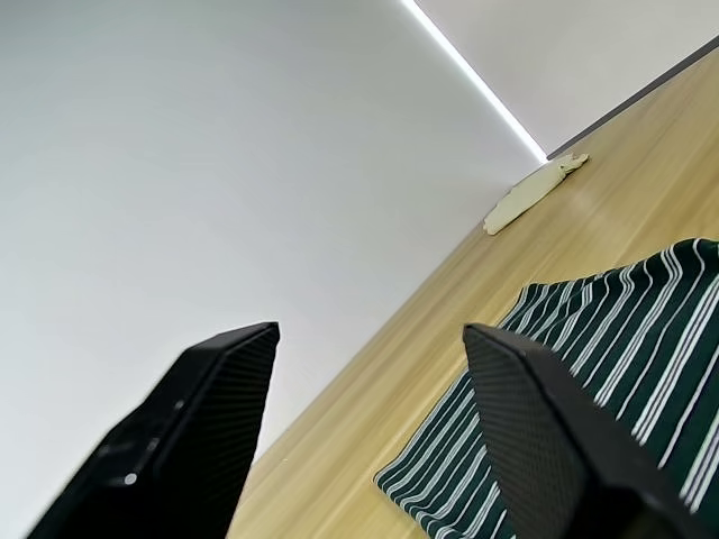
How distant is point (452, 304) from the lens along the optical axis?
0.579m

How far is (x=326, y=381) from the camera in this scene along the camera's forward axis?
0.691 metres

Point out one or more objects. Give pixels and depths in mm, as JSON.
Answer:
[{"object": "T-shirt", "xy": [629, 336], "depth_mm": 234}]

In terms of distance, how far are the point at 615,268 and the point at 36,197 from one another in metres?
0.838

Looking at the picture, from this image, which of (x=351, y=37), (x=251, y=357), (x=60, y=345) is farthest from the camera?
(x=351, y=37)

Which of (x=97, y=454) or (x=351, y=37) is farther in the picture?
(x=351, y=37)

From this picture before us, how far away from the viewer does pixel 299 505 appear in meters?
0.423

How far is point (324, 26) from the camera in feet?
2.492

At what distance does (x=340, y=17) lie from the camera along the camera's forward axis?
773 mm

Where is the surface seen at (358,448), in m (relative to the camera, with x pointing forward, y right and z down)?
(0.428, -0.008, 0.202)

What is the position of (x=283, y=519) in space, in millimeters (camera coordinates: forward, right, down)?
(425, -101, 289)

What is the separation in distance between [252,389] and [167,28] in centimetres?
87.2

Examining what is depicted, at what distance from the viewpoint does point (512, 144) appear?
875 millimetres

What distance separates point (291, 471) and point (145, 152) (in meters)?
0.620

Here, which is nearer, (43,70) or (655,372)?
(655,372)

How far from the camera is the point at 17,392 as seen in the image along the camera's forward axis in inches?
21.41

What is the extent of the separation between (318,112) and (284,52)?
5.69 inches

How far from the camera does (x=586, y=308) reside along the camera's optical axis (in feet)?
0.957
